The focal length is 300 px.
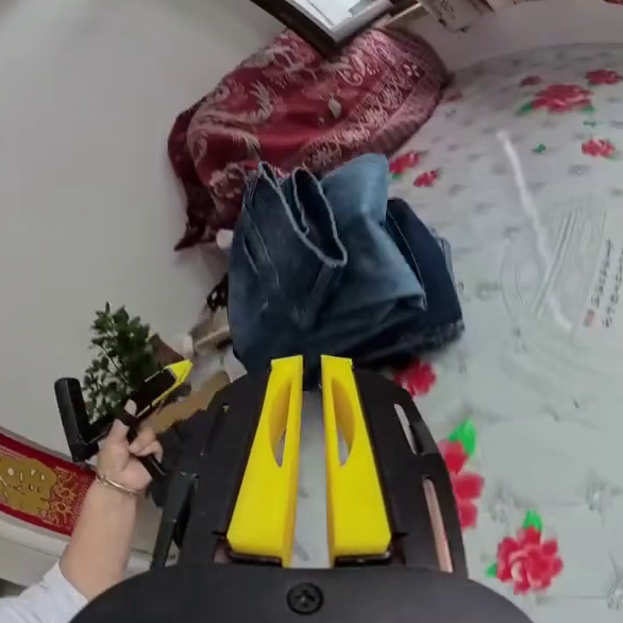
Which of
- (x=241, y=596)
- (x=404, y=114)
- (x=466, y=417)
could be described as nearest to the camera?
(x=241, y=596)

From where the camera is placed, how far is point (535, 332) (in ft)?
1.224

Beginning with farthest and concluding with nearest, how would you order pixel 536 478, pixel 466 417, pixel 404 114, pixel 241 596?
pixel 404 114 > pixel 466 417 > pixel 536 478 > pixel 241 596

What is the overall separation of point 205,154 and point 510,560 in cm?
124.4

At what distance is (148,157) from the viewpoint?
1148 mm

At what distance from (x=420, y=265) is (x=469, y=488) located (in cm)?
31.8

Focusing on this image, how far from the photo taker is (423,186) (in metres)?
0.786

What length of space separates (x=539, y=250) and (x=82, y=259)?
1.462 metres

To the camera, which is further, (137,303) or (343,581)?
(137,303)

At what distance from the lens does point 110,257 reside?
1103 mm

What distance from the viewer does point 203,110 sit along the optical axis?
0.918 metres

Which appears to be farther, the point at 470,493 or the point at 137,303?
the point at 137,303

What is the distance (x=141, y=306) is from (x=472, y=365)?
127.2 centimetres

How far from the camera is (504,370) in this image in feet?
1.234

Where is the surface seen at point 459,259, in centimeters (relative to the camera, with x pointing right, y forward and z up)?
(29.1, 55.6, 10.9)

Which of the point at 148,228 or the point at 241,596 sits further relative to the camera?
the point at 148,228

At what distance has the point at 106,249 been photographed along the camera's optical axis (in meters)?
1.092

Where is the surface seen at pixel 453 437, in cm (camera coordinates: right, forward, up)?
(20.5, 37.3, -17.0)

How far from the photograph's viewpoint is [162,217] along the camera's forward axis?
4.019 ft

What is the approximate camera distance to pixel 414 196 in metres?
0.791

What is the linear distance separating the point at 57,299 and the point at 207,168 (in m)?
0.795

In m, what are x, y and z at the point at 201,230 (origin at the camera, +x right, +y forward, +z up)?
(-0.467, 1.236, 0.364)

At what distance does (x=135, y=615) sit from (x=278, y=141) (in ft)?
3.634
